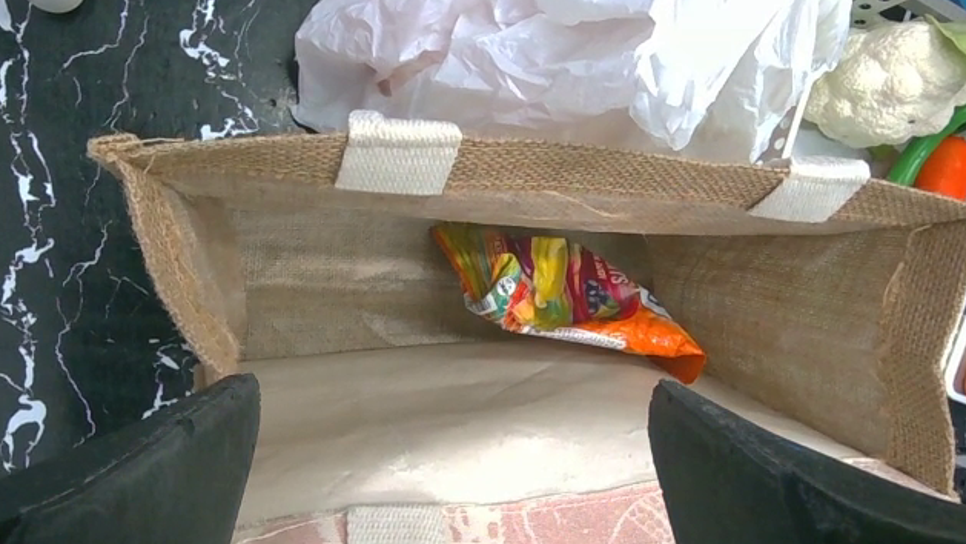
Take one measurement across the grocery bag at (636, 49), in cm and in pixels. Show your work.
True span ≈ 27.5 cm
Endpoints: (295, 49), (839, 49)
Span in pixels = 839 - 295 = 544 px
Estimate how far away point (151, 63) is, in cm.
39.9
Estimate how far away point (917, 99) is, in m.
0.45
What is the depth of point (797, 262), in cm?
34.6
